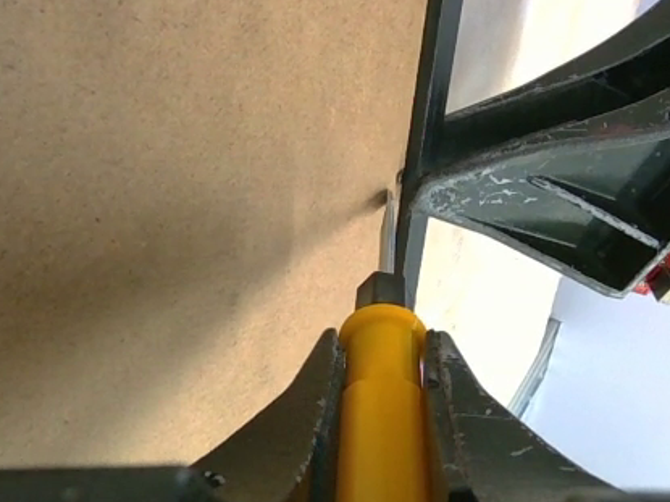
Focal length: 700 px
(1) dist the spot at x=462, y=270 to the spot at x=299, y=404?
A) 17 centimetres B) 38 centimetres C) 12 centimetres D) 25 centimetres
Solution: D
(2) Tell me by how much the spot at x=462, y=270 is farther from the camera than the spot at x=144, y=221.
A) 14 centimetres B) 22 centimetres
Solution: B
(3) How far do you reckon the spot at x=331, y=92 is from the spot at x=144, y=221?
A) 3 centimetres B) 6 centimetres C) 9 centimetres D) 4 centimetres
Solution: B
